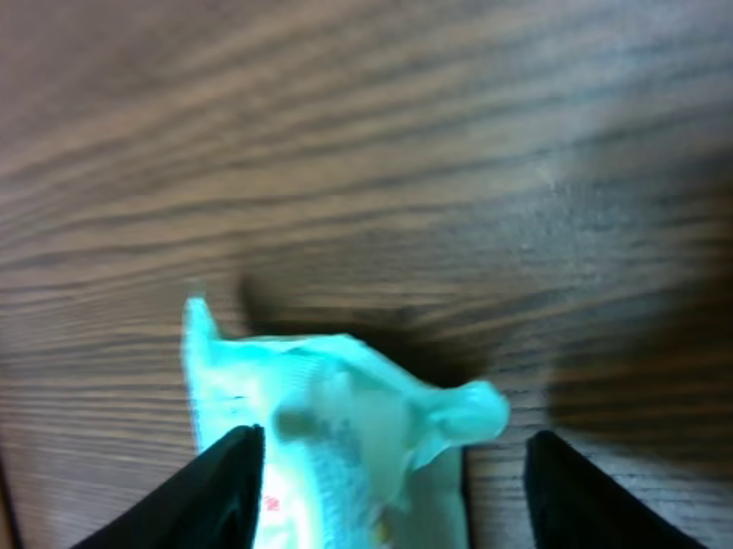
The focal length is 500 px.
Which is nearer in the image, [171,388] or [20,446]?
[171,388]

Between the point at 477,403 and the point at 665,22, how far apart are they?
0.08 m

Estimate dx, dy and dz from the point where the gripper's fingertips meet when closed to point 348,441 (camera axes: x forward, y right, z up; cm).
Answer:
(1.4, -1.0, -0.2)

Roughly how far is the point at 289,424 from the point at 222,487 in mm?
36

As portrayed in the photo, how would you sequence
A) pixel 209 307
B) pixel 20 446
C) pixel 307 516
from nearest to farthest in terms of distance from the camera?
pixel 307 516
pixel 209 307
pixel 20 446

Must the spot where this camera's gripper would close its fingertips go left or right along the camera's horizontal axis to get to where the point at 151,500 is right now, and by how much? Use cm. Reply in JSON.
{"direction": "left", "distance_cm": 3.4}

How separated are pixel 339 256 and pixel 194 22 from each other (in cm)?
7.1

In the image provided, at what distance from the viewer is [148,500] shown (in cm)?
6.7

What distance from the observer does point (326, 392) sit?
111 millimetres

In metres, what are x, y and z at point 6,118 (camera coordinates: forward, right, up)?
(0.176, -0.123, 0.054)

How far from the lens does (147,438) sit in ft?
0.58

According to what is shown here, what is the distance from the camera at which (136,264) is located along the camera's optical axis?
0.16 m

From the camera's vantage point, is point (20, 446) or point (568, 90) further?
point (20, 446)

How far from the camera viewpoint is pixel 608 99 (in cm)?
8.5

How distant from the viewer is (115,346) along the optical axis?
17.3cm

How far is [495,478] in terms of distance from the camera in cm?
11.2

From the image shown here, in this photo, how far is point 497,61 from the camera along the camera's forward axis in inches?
3.67

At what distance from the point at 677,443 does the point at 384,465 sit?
0.06 meters

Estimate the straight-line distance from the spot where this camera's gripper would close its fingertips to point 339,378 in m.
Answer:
0.02

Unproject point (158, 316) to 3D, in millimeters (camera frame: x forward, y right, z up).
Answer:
(159, -65, -13)

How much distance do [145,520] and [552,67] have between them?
0.313 ft

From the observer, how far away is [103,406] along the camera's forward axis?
0.607 ft

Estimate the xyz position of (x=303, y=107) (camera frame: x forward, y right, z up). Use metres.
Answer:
(0.117, -0.015, 0.039)

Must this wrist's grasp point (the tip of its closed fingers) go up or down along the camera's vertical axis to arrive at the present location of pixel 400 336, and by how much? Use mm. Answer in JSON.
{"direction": "up", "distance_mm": 20}

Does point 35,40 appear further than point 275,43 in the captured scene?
Yes

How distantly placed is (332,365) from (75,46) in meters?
0.12

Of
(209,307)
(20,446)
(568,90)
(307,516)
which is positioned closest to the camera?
(568,90)
